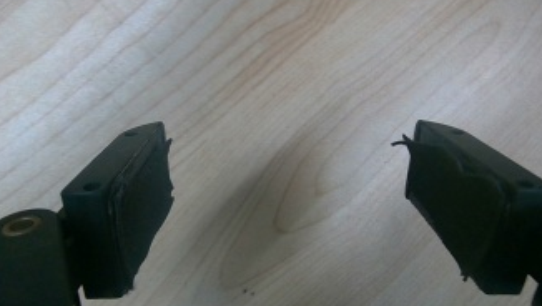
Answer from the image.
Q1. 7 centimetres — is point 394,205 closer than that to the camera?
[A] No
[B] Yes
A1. A

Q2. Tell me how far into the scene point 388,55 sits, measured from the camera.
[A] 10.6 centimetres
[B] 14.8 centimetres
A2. B

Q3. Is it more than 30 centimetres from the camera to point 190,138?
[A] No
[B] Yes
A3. A

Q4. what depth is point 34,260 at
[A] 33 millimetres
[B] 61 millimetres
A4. B

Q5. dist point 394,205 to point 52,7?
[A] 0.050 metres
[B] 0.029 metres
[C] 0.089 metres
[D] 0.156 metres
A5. D

